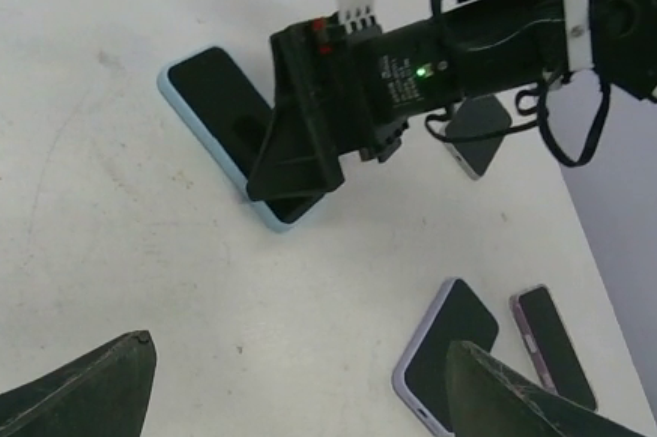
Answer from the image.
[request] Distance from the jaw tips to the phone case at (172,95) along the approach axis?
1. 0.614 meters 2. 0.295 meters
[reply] 2
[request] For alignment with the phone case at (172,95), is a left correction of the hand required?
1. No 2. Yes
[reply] 2
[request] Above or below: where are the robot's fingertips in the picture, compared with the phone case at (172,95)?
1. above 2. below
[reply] 2
